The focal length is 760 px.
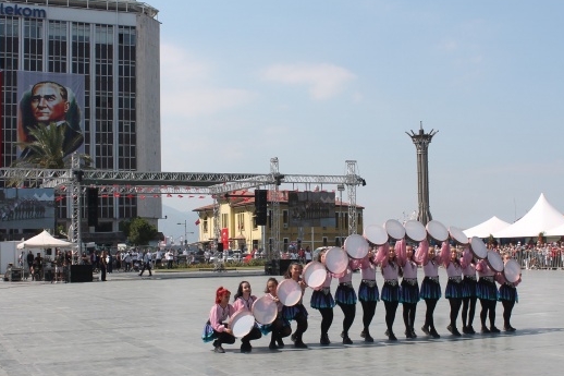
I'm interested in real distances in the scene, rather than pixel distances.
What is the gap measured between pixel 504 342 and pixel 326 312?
9.64ft

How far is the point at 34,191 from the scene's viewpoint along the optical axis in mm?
43461

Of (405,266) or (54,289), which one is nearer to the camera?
(405,266)

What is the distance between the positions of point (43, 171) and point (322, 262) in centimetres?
3279

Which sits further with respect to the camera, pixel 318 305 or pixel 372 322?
pixel 372 322

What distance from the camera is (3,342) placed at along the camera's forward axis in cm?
1342

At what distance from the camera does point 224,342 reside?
1187 centimetres

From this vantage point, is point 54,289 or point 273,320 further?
point 54,289

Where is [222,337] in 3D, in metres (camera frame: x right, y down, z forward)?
(-0.93, 2.34, 11.83)

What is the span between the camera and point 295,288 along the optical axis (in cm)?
1215

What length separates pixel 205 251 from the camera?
77.8m

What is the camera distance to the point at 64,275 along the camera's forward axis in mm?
40348

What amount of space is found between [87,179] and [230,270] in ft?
46.7

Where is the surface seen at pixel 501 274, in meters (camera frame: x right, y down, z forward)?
(3.96, 1.55, 13.73)

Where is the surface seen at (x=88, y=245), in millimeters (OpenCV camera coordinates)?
(-17971, 5365, 70221)

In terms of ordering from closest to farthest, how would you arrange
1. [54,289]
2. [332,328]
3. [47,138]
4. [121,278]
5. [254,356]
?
[254,356] < [332,328] < [54,289] < [121,278] < [47,138]

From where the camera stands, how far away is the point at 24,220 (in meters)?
43.1

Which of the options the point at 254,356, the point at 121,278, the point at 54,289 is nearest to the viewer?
the point at 254,356

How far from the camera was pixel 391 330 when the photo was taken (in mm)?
12999

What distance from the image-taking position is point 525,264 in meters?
44.3

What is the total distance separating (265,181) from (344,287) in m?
31.7

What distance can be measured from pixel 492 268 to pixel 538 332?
140 cm

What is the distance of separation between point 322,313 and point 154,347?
2.85 meters
